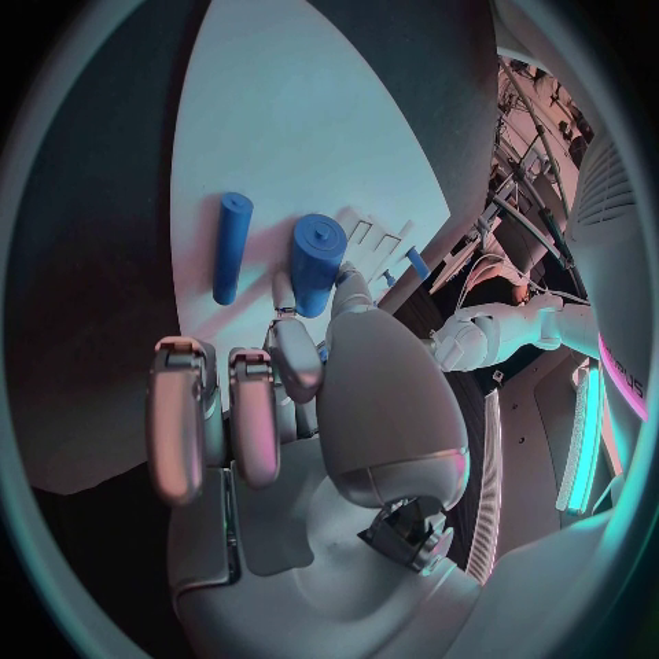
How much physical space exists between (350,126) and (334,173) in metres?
0.025

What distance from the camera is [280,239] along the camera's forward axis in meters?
0.111

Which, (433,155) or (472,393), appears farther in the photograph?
(472,393)

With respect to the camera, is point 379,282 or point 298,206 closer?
point 298,206

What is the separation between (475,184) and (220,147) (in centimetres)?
42.6

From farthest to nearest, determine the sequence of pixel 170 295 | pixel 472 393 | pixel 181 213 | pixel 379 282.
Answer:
pixel 472 393 → pixel 379 282 → pixel 170 295 → pixel 181 213

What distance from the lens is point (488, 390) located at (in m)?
2.136

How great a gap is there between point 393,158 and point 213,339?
0.598ft

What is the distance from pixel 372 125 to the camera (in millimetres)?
82

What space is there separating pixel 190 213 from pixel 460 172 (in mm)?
310

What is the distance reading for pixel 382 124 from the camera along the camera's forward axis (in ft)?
0.276

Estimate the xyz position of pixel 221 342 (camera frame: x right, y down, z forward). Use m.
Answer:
(-0.091, 0.010, 0.149)

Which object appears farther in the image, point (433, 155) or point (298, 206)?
point (433, 155)

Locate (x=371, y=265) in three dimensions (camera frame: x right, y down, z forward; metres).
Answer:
(0.048, -0.052, 0.186)

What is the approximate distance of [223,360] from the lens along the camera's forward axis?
0.565 feet

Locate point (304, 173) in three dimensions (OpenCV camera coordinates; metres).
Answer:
(-0.011, -0.066, 0.086)

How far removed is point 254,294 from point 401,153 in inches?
5.63

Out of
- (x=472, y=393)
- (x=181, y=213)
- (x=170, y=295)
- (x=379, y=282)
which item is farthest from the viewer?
(x=472, y=393)

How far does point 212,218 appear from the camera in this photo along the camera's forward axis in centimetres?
7.2

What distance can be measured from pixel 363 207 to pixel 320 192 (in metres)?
0.049

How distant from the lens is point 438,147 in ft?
0.414

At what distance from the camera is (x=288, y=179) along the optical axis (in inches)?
3.28

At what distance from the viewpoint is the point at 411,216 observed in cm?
19.3
